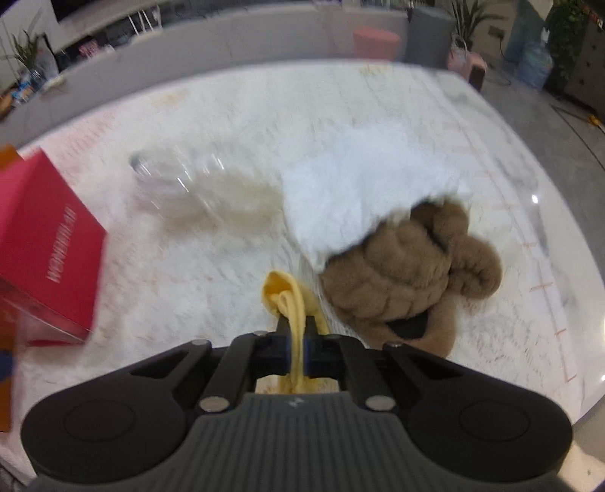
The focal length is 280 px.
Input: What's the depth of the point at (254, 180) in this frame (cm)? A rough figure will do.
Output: 18cm
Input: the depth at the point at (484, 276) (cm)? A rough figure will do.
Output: 16cm
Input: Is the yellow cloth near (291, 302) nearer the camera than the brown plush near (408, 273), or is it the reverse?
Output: the yellow cloth
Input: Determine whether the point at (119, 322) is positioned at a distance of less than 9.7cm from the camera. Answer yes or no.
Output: no
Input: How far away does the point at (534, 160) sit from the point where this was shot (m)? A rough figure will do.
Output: 0.27m
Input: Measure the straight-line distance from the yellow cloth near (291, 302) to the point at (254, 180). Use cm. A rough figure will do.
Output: 10cm
